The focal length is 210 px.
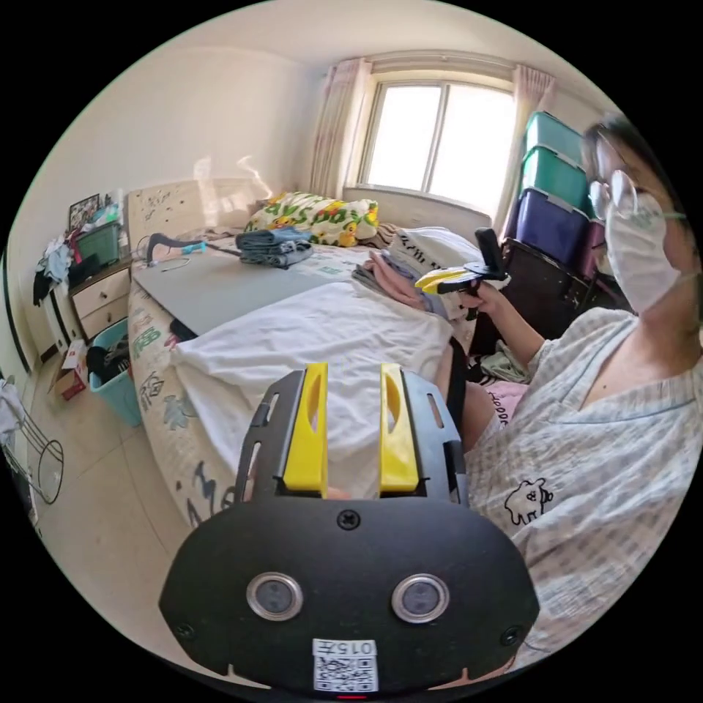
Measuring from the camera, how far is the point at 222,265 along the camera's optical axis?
84.9cm

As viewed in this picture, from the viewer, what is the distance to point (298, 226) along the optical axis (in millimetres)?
1519

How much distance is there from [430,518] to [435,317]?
0.66 meters

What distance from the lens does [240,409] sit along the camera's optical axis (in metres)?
0.27

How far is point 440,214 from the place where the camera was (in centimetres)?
164.3

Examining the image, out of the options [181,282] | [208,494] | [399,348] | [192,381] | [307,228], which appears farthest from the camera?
[307,228]

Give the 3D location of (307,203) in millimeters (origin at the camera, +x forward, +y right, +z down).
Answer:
(1578, -422, -1440)

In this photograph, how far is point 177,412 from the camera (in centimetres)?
24.7

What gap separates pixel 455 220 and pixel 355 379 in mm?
2093

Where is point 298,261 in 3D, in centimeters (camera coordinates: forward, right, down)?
(98.5, -28.6, -50.3)

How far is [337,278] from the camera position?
0.84m

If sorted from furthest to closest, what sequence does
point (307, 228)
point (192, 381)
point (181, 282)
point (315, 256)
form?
point (307, 228) > point (315, 256) > point (181, 282) > point (192, 381)

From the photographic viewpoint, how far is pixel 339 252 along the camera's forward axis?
1.30 m

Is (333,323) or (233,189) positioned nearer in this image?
(333,323)

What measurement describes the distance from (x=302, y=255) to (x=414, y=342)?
809 millimetres

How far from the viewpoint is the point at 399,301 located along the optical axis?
0.74m

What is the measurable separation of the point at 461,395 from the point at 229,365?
1.586 ft

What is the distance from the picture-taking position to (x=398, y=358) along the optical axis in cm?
42.8

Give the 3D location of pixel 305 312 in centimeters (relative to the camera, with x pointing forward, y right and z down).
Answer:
(52.1, -12.4, -12.0)

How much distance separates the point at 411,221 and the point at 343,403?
221.6 cm

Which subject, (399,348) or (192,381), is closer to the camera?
(192,381)

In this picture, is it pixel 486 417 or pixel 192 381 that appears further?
pixel 486 417

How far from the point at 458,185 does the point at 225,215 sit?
2.62 meters
